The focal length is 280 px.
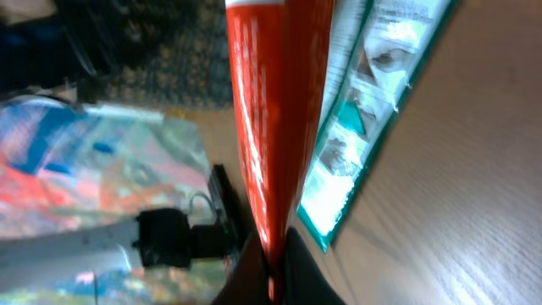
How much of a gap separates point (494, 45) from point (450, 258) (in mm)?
145

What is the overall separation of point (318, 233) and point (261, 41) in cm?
26.5

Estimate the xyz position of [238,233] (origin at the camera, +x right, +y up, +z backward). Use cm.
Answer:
(-5.1, -14.0, -46.7)

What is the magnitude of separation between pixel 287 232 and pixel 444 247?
166mm

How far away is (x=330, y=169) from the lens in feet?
0.924

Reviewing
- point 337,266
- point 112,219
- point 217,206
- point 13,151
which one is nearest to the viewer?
point 337,266

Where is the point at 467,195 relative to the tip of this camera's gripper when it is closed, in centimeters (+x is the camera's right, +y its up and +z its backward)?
(13.4, 0.5, -8.8)

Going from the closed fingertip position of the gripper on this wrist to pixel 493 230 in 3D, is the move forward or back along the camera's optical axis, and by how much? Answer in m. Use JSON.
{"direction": "forward", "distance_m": 0.073}

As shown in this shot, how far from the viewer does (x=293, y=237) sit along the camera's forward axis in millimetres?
83

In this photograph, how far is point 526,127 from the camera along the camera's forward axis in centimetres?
16.0

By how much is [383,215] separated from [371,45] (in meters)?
0.153

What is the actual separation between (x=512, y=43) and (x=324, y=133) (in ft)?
0.546

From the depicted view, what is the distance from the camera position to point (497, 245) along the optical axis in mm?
165

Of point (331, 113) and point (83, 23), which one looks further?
point (331, 113)

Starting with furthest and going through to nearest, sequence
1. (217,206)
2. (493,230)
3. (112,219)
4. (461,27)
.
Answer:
(112,219)
(217,206)
(461,27)
(493,230)

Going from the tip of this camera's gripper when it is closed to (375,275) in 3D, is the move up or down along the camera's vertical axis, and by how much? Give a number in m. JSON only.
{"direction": "down", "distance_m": 0.074}

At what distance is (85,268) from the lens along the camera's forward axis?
0.363 meters

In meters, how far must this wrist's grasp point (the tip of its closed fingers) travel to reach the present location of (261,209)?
0.023

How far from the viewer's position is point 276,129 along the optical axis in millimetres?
73

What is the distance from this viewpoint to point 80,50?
225 millimetres

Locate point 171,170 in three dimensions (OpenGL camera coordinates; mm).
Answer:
(-359, -72, -1017)

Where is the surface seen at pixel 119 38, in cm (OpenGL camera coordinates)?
(-12.3, 9.3, -22.5)

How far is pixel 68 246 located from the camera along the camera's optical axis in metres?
0.364

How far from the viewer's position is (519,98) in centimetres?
16.3

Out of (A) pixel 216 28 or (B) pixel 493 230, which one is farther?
(A) pixel 216 28

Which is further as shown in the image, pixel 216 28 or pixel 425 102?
pixel 216 28

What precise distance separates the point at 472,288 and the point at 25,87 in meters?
0.364
